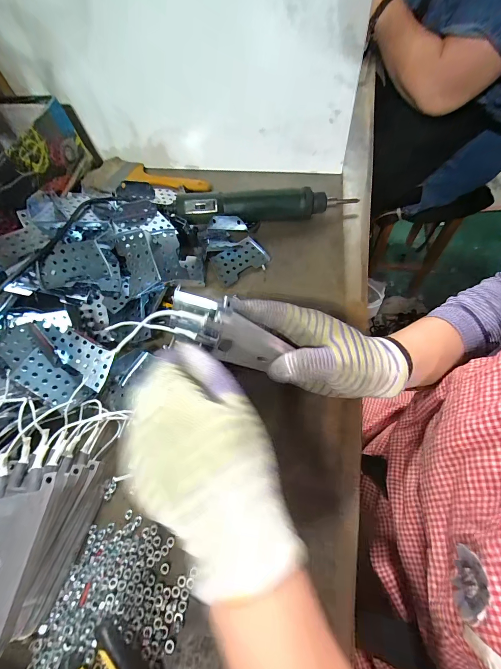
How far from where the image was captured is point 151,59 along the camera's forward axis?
339mm

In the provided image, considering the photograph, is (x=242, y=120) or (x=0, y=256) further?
(x=242, y=120)

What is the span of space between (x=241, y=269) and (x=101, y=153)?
1.134 ft

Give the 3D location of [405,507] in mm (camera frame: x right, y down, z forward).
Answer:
(143, 159, 266)

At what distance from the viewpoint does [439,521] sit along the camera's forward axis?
0.215m

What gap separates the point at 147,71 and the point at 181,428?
0.445m

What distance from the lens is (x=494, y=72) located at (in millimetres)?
665

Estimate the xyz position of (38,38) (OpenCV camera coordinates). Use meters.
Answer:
(-0.268, -0.374, 0.363)

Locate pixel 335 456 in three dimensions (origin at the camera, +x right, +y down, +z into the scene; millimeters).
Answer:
(79, 113, 265)

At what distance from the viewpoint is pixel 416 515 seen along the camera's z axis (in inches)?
9.91

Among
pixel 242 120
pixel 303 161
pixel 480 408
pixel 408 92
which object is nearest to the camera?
pixel 480 408

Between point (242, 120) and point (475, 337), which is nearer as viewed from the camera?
point (475, 337)

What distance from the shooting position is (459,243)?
55.61 inches

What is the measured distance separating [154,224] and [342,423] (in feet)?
1.035

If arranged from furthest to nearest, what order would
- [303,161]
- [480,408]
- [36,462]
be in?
[303,161], [36,462], [480,408]

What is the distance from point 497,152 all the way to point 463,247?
78.4 centimetres

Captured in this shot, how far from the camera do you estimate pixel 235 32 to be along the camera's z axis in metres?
0.245

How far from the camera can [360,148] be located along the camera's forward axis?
1.586 ft

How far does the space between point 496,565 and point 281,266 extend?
32.8cm

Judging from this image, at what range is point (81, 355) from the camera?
11.99 inches

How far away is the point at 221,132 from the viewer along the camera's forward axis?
42.5 centimetres

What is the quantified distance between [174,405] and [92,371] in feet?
0.612

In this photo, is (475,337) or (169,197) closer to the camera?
(475,337)
